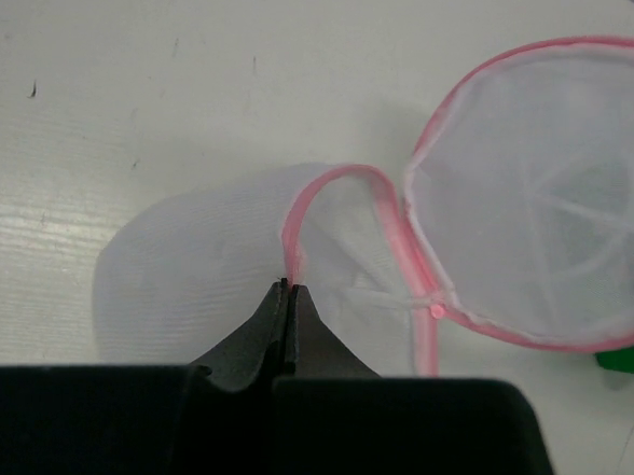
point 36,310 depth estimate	26.3 centimetres.
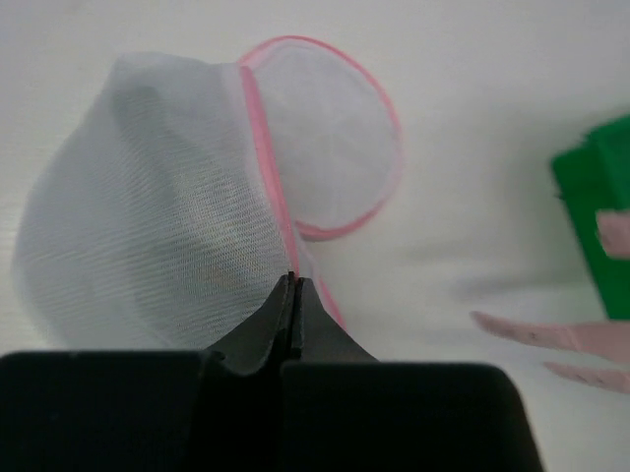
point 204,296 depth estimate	20.6 centimetres.
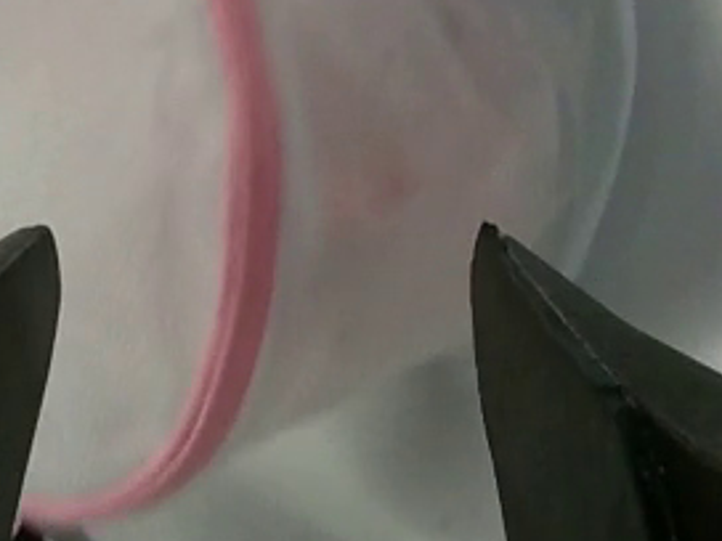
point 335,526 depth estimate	36.1 centimetres.
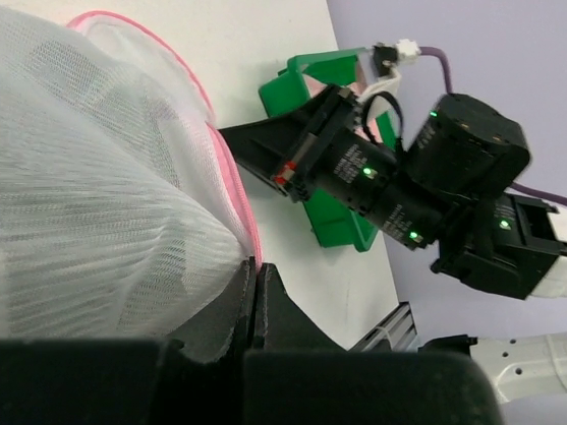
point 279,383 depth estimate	3.1 centimetres.
